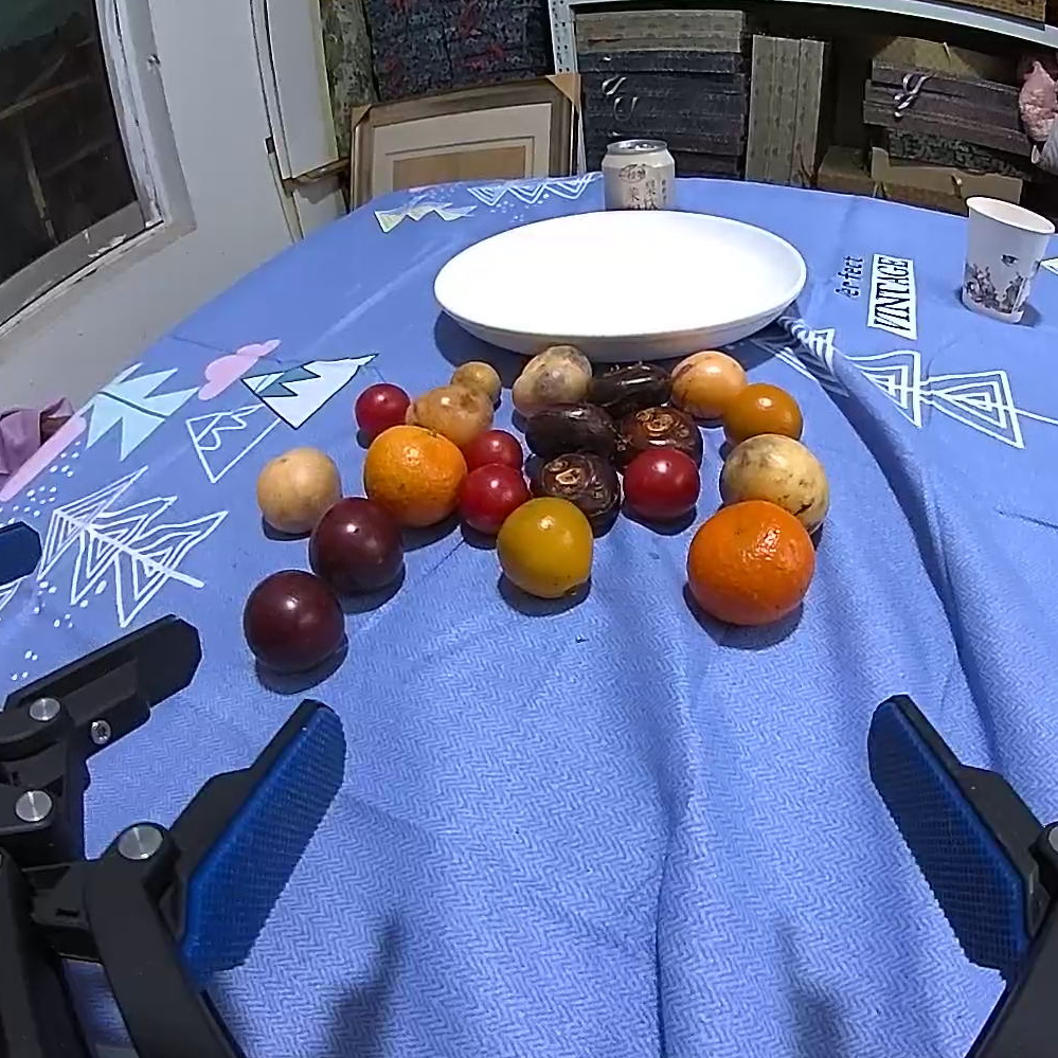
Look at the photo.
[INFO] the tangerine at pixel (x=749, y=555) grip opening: 4.4 cm.
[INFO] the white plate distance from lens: 46.4 cm.
